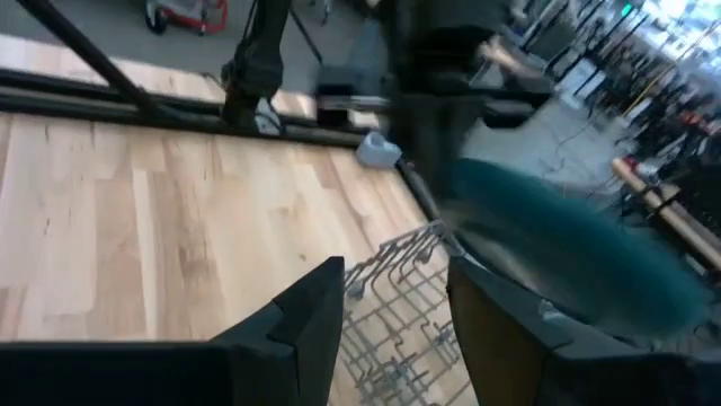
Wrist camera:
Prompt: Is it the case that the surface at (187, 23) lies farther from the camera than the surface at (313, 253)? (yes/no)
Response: yes

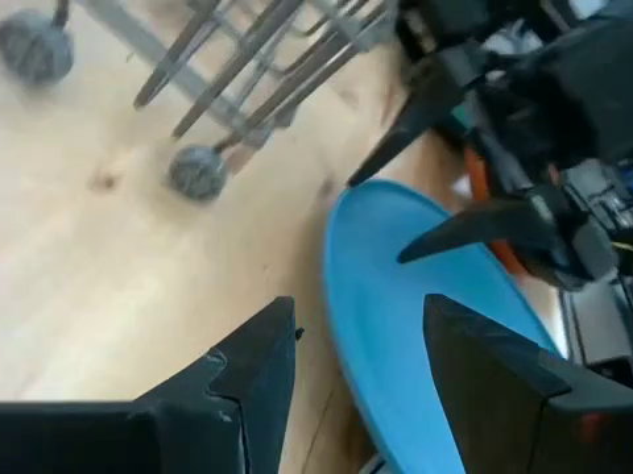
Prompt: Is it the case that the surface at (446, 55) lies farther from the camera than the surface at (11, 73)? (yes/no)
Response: yes

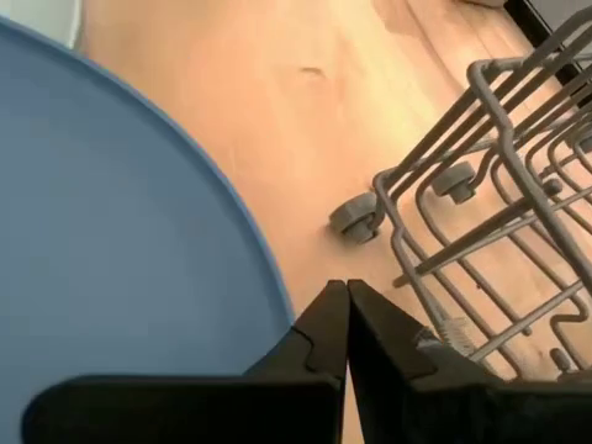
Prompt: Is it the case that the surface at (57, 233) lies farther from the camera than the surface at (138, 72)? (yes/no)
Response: no

